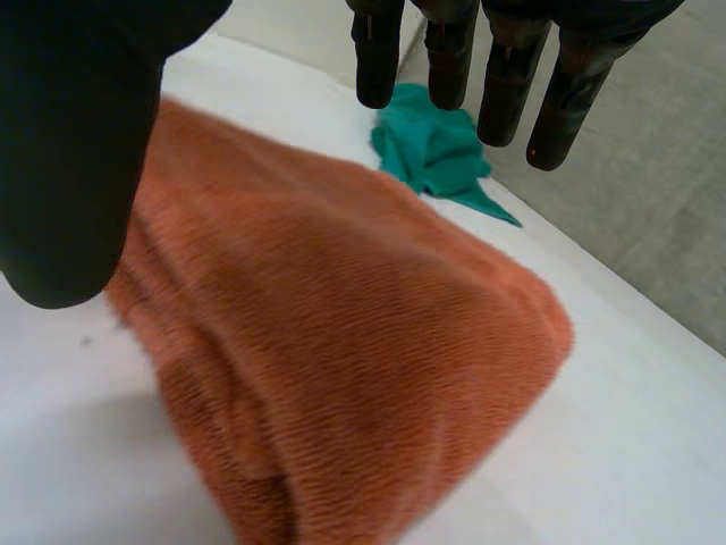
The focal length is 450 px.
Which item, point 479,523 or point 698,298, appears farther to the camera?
point 698,298

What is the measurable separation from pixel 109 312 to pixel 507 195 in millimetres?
660

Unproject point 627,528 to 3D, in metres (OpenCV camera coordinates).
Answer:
(0.130, 0.125, 0.213)

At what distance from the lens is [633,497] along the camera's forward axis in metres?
0.235

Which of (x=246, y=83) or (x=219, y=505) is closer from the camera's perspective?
(x=219, y=505)

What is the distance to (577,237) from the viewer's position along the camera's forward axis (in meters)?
0.688

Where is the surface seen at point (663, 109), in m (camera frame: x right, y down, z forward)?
(0.415, -0.218, 0.605)

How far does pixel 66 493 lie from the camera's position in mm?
126

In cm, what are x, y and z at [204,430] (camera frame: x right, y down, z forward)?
(-5.1, 5.4, 14.8)

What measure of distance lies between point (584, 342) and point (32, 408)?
1.222ft

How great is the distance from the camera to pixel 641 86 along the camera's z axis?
62.2cm

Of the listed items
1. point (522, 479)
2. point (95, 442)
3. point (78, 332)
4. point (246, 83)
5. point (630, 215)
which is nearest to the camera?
point (95, 442)

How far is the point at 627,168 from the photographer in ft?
2.093

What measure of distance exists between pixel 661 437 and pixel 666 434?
0.43 inches

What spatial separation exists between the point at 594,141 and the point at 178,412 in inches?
27.74

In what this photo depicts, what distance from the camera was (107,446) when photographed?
0.139 meters

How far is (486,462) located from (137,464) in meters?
0.146

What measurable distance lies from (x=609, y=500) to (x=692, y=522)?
6.1 centimetres

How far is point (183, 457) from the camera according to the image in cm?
14.5

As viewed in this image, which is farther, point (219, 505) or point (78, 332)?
point (78, 332)

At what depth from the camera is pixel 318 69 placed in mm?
808

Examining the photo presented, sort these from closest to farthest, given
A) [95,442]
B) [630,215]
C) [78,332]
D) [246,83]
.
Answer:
1. [95,442]
2. [78,332]
3. [246,83]
4. [630,215]

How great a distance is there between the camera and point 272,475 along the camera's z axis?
0.134 metres
